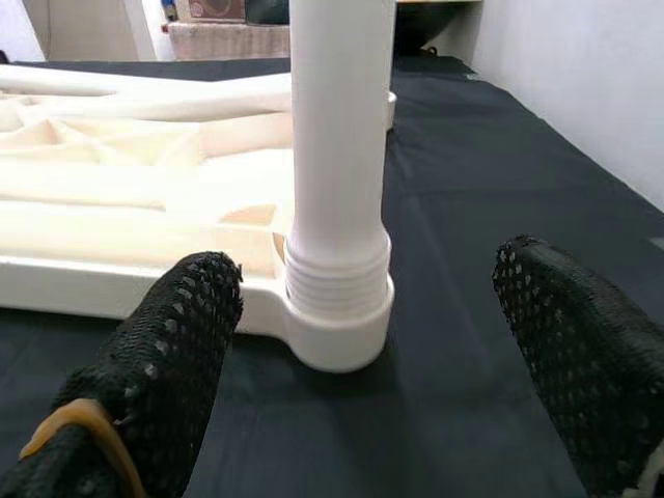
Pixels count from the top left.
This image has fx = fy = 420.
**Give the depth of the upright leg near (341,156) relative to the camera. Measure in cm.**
approx. 14.3 cm

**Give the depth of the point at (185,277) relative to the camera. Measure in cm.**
approx. 8.0 cm

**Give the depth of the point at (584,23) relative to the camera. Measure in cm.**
approx. 44.4 cm

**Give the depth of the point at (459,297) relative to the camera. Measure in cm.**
approx. 23.4 cm

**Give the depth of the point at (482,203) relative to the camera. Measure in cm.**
approx. 32.2 cm

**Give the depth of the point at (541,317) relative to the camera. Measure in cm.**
approx. 8.0 cm

